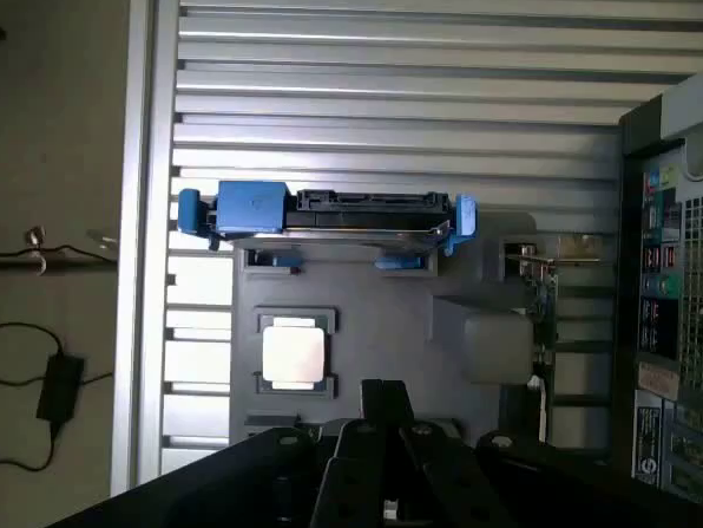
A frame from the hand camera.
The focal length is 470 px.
Q: Say whether the surface at (566, 441) is located less than 70 cm from the camera that shot this.
A: yes
Q: Find a square processor chip. Give the pixel, then the depth in cm.
A: (293, 354), 31.8 cm
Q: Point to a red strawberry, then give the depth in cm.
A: not in frame
Q: Looking at this photo, what's the depth of the surface at (473, 369)?
A: 19.5 cm
